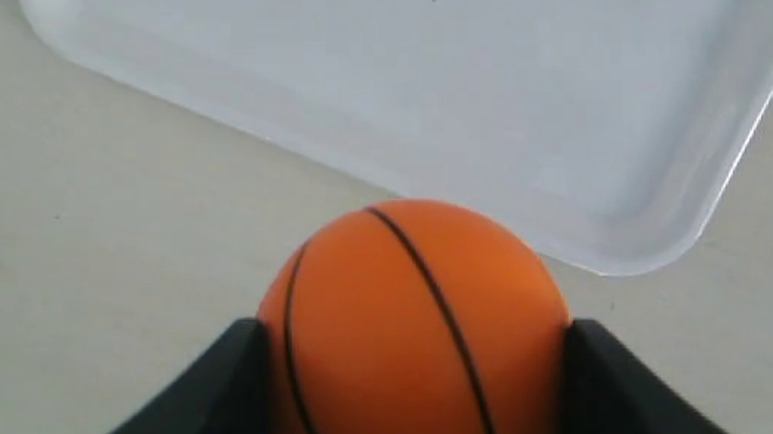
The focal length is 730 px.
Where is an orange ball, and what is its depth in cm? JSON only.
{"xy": [415, 320], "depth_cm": 10.5}
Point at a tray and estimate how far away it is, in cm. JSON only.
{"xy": [547, 43], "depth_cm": 25.6}
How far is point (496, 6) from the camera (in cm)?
25.6
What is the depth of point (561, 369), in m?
0.11
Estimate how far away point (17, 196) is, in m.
0.30
